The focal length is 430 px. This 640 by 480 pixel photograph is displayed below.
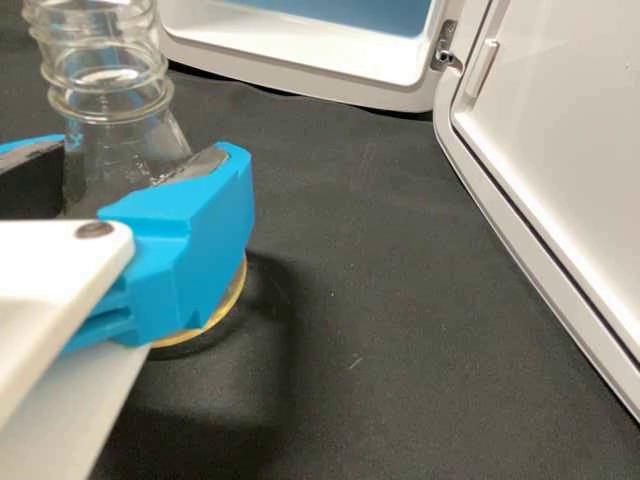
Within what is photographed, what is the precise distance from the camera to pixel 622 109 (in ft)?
0.62

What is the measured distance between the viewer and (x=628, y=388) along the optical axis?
191 mm

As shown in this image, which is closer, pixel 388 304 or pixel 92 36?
pixel 92 36

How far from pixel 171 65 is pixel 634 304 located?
367mm

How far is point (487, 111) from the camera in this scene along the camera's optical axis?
0.28 meters

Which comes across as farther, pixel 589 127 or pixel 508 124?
pixel 508 124

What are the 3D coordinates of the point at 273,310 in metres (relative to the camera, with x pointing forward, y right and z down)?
(0.218, -0.021, 0.035)

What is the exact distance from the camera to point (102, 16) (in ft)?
0.36

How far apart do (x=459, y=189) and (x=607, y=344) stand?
13.3cm

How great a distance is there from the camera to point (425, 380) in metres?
0.20

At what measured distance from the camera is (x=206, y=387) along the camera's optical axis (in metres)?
0.19

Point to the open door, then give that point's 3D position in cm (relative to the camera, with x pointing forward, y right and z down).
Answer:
(559,150), at (22.4, 12.4, -4.6)

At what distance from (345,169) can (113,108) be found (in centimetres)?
19.8

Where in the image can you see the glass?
[110, 119]

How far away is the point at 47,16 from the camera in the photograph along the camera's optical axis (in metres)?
0.11

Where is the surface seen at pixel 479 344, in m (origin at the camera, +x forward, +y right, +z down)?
(0.216, 0.080, 0.051)

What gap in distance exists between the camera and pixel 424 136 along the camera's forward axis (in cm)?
33.8

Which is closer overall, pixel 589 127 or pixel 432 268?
pixel 589 127

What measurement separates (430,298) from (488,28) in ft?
0.54
